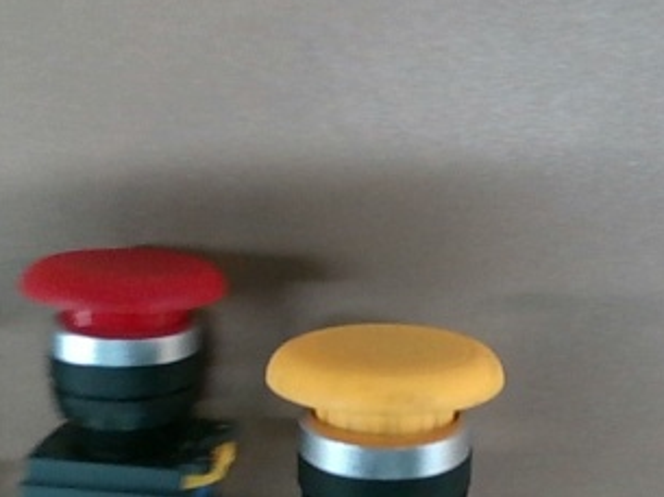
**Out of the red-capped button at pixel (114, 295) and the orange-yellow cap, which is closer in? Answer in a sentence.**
The closer one is the orange-yellow cap.

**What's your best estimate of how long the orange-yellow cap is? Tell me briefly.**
Roughly 3.9 cm.

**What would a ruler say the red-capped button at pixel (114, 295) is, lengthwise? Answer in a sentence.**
I'd guess 3.7 cm.

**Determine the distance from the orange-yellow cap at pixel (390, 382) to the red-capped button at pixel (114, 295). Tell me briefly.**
6.1 cm or so.

